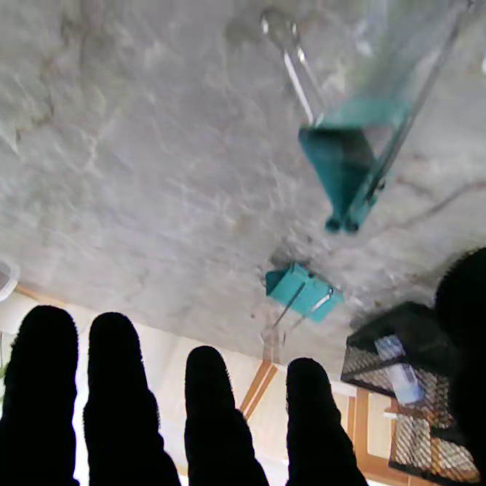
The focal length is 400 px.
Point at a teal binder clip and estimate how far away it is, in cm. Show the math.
Pixel: (297, 288)
Edge pixels: (269, 296), (337, 289)
Span in the image = √((337 − 269)² + (296 − 289)²) = 68 px
True span ≈ 4.6 cm
Depth = focal length × true span / span in the image = 400 × 4.6 / 68 = 27.1 cm
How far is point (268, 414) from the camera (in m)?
0.55
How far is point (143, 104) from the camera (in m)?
0.16
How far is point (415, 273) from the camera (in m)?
0.22
